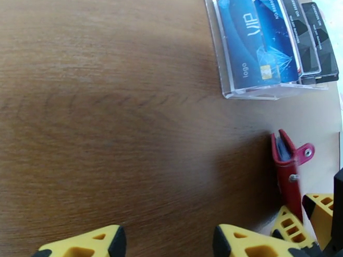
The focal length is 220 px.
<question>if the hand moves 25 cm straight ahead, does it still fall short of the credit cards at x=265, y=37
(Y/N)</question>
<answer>N</answer>
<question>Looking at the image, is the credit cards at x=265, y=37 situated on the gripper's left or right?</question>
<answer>right</answer>
